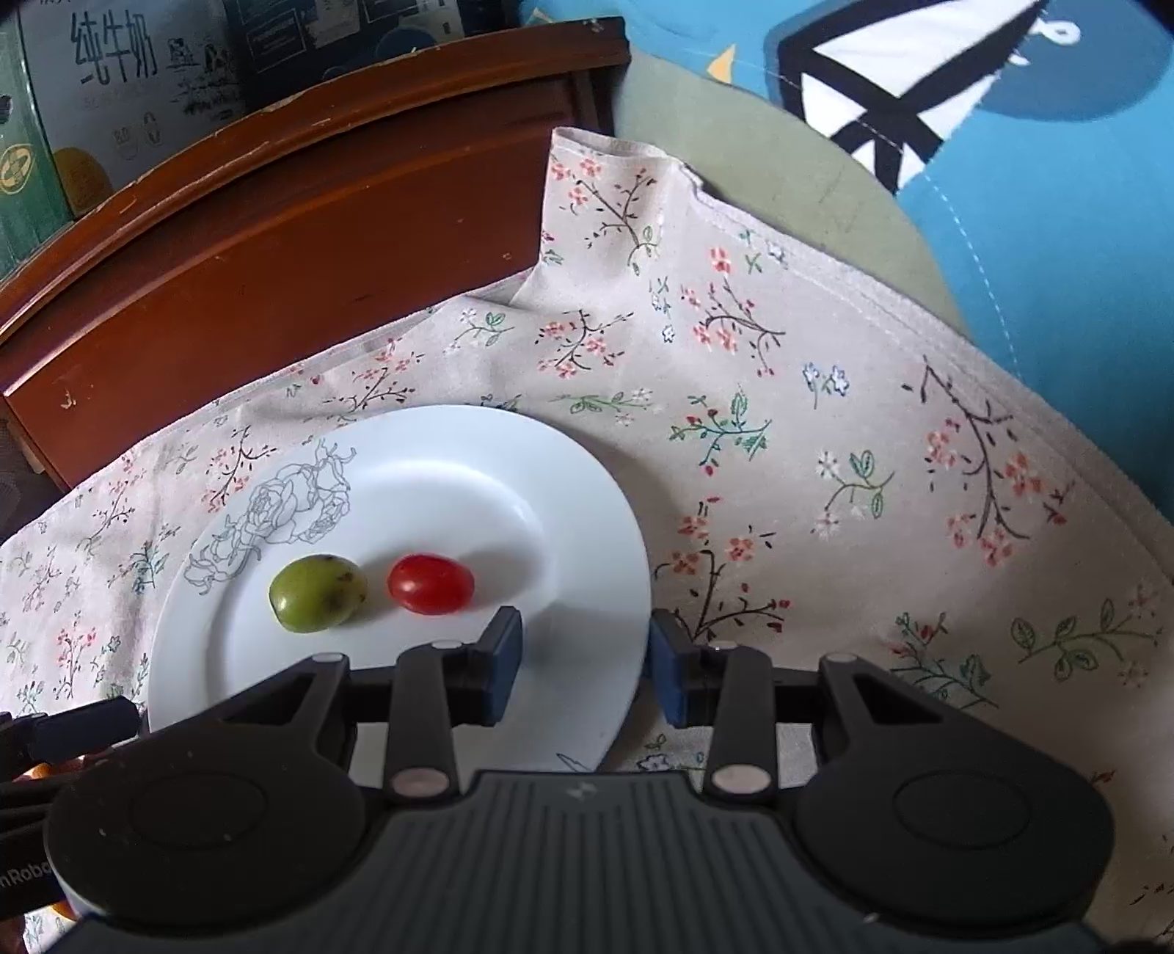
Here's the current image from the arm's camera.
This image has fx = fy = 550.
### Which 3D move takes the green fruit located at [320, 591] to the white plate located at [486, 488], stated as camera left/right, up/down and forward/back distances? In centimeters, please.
5.4 cm to the right, 3.6 cm up, 4.0 cm forward

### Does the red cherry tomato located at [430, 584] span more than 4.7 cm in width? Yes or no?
no

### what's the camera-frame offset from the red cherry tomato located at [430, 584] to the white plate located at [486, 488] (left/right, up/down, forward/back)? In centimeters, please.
1.3 cm to the right, 3.2 cm up, 3.9 cm forward

